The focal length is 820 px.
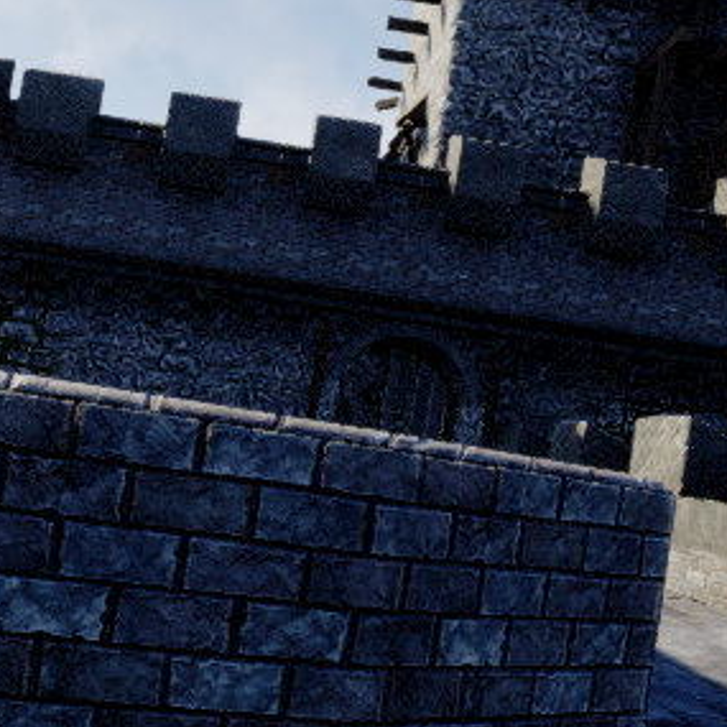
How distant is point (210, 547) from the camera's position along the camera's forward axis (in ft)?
5.85

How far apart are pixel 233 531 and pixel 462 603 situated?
2.09ft

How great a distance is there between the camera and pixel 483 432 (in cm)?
1782

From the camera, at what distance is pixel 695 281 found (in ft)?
60.5

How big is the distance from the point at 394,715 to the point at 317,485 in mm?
594

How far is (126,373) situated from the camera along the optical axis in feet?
55.6

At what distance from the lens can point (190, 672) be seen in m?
1.75

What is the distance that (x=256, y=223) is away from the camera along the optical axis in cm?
1719

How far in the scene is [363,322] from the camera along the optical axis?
17.8 meters

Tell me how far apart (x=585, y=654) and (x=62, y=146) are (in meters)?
16.4

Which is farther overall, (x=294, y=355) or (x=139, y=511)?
(x=294, y=355)

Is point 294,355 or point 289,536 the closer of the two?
point 289,536

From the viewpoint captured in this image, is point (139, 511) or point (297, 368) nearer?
point (139, 511)

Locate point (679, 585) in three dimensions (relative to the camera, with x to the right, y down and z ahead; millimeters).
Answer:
(3377, 2452, 9183)

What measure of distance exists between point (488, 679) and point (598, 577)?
0.46 meters

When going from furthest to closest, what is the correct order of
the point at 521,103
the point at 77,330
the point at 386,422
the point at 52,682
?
the point at 386,422 > the point at 521,103 > the point at 77,330 > the point at 52,682

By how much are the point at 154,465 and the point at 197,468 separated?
0.32 ft

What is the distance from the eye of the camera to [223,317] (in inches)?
684

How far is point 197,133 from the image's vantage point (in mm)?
16668

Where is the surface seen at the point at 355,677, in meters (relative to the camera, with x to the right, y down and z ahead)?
(-0.02, 0.74, 1.87)

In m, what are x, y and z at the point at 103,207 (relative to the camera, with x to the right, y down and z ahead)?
(-5.48, -3.19, 16.75)

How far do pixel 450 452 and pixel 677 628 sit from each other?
5.25m

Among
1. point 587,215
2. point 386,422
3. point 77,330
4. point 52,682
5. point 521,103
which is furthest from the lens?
point 386,422
